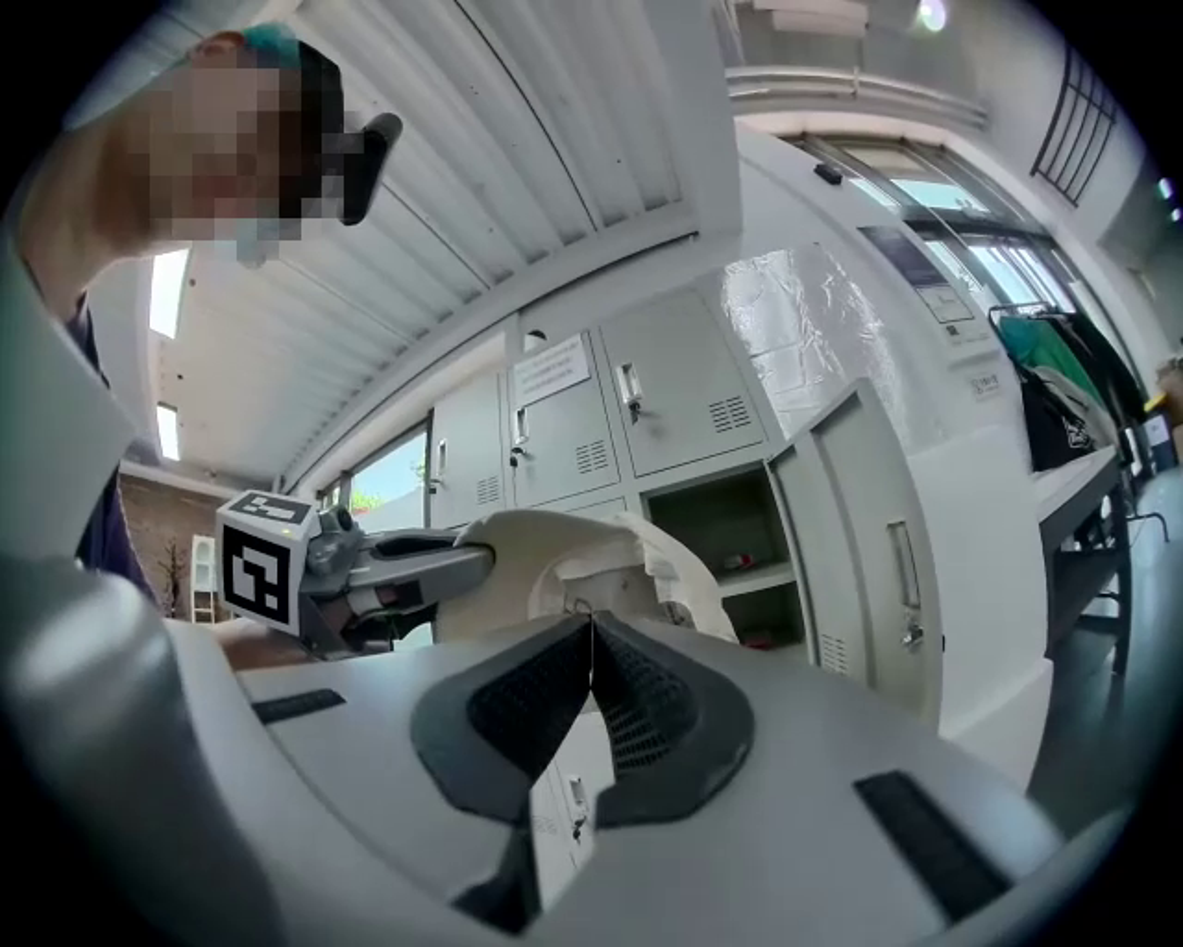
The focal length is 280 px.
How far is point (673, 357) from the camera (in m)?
0.57
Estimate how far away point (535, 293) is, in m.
1.43
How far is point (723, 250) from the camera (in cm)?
111.1
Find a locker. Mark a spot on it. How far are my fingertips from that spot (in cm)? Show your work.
Where the fingertips would meet: pixel (575, 604), depth: about 10.7 cm
Locker: pixel (684, 402), depth: about 54.1 cm
Forward = object depth - fingertip depth = 54.1 - 10.7 = 43.4 cm
Right of the fingertips: about 19.3 cm
Down from the fingertips: about -19.8 cm
Distance = sqrt(forward^2 + right^2 + down^2) = sqrt(43.4^2 + 19.3^2 + (-19.8)^2) = 51.5 cm
